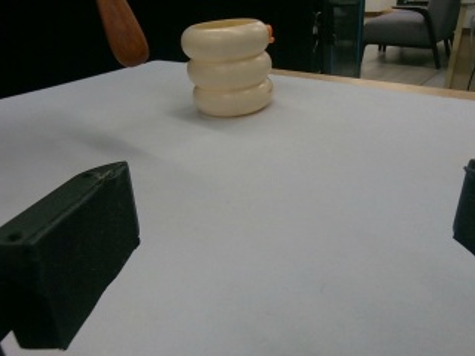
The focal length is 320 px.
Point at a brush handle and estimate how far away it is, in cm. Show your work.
Location: (123, 30)
Endpoints: (108, 35), (139, 25)
Size in the image = sqrt((139 - 108)^2 + (35 - 25)^2) = 33 px
Real size: about 2.7 cm
Depth = focal length * real size / size in the image = 320 * 2.7 / 33 = 26.2 cm
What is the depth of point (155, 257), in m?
0.200
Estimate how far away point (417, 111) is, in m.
0.362
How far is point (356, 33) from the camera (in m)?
1.944
